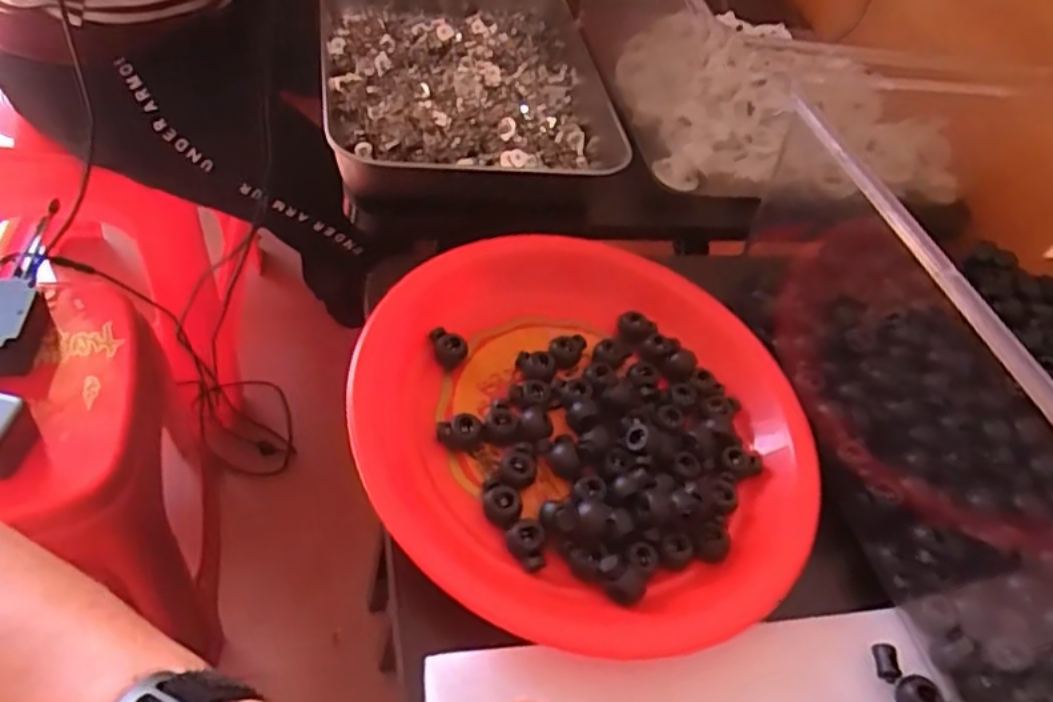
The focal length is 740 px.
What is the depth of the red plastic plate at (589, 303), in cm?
37.5
